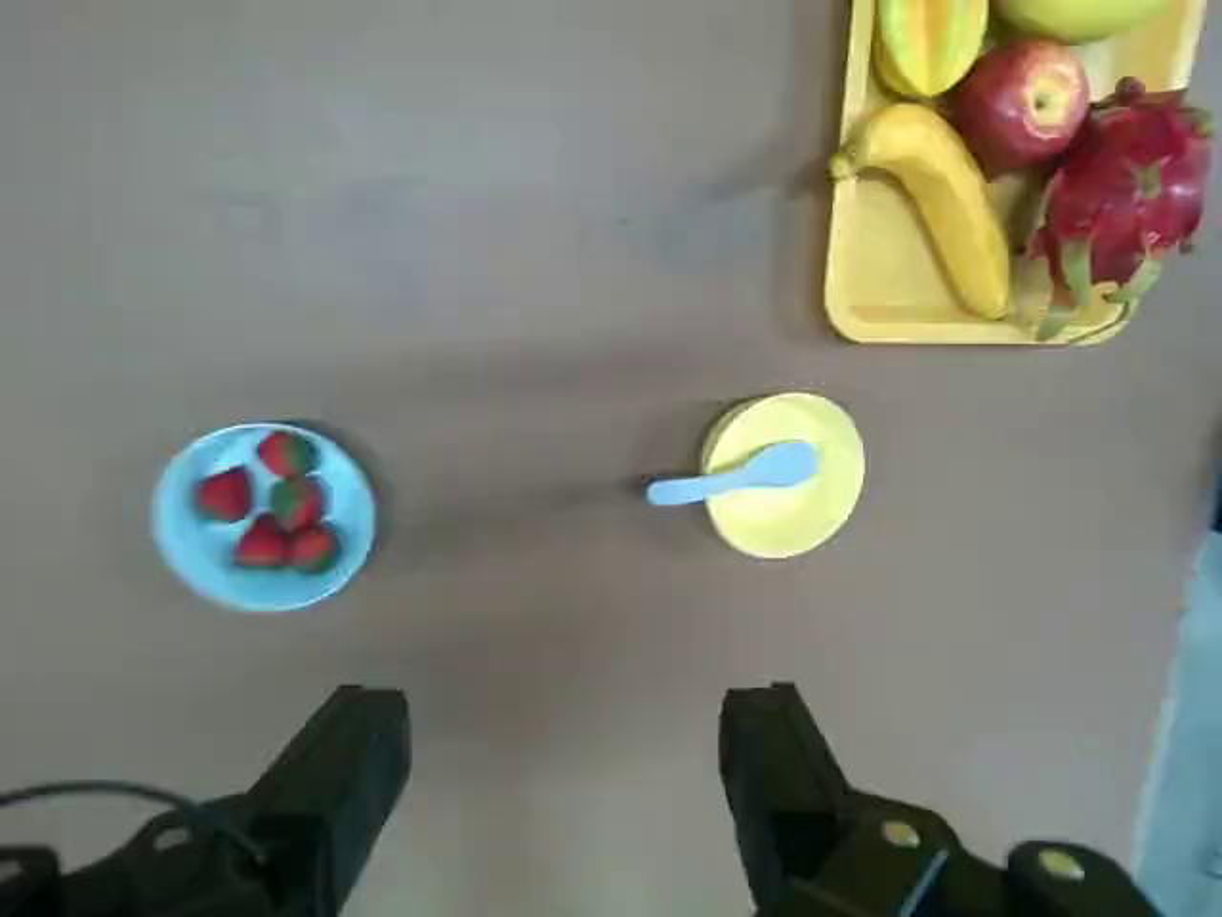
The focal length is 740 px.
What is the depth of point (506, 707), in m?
0.564
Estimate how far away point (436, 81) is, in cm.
44.1
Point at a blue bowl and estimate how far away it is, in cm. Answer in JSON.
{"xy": [197, 545], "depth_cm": 45.0}
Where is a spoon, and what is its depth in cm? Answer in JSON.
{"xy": [783, 463], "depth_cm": 54.0}
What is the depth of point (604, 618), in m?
0.563
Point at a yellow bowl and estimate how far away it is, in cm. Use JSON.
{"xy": [774, 524], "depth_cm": 54.7}
